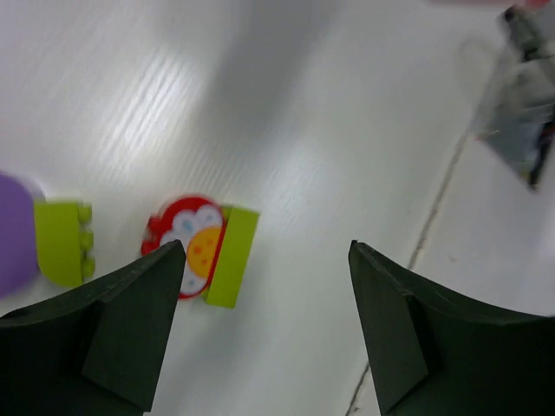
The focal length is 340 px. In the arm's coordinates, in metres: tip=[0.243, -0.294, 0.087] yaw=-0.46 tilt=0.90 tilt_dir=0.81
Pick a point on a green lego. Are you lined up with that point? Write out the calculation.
Green lego: pixel (64, 242)
Spot straight below the gripper: (232, 236)
Error right in the image ≈ -0.090 m
Error up in the image ≈ 0.001 m
Image right, in the arm's axes = (cos(yaw), sin(yaw)) = (cos(-0.46), sin(-0.46)) = (0.896, -0.444)
Image up, in the arm's axes = (-sin(yaw), cos(yaw)) = (0.444, 0.896)
Move = error right × image right + error up × image up = -0.090 × (0.896, -0.444) + 0.001 × (0.444, 0.896) = (-0.080, 0.041) m
Goal = tip + move = (0.243, -0.294) + (-0.080, 0.041) = (0.163, -0.253) m
Length of the move = √((-0.080)² + 0.041²) = 0.090 m
Lined up (within 0.02 m)? 0.090 ≥ 0.02, so no
